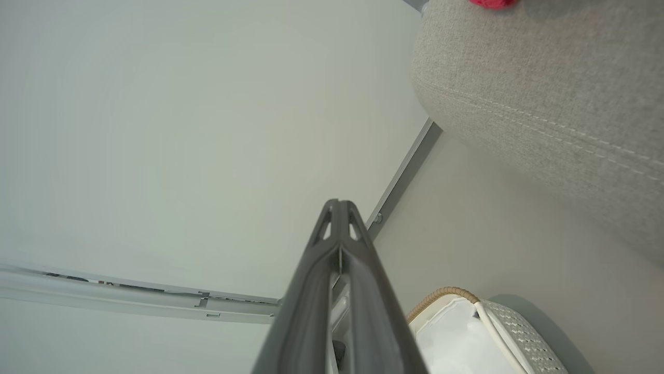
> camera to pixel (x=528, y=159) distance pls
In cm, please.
roughly 19.3 centimetres
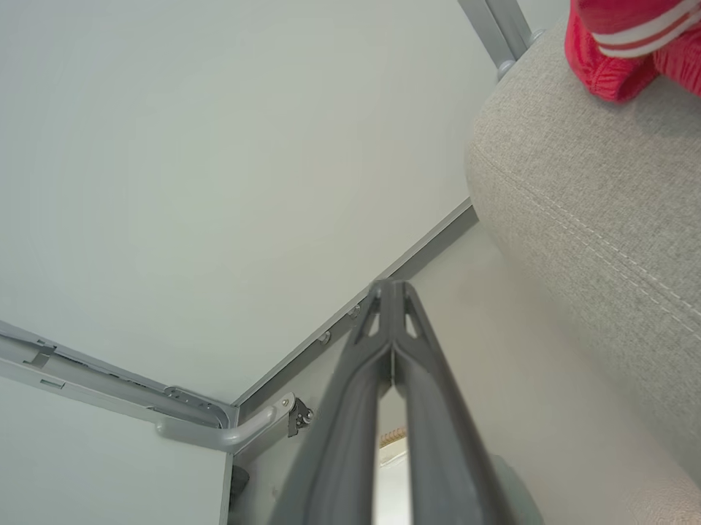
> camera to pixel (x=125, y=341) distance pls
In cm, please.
roughly 76.2 centimetres
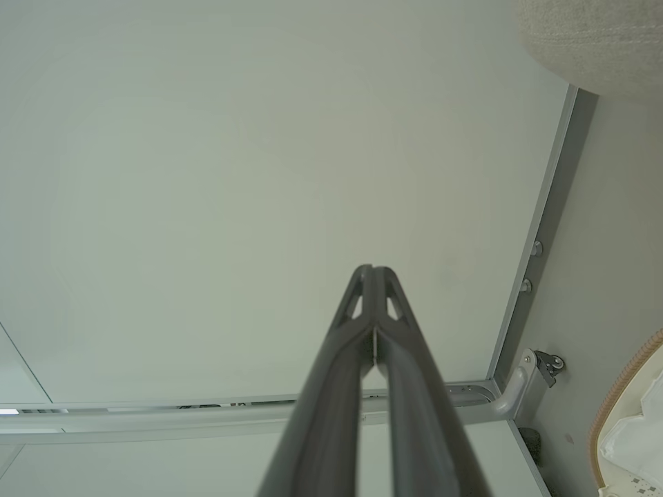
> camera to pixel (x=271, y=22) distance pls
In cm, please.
roughly 51.0 centimetres
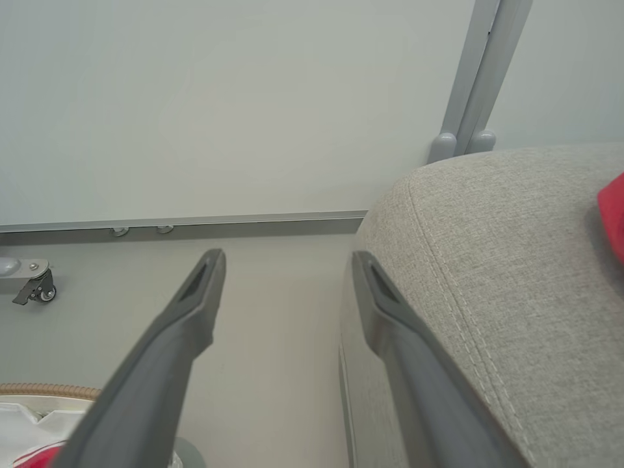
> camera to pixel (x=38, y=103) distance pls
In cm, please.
roughly 44.5 centimetres
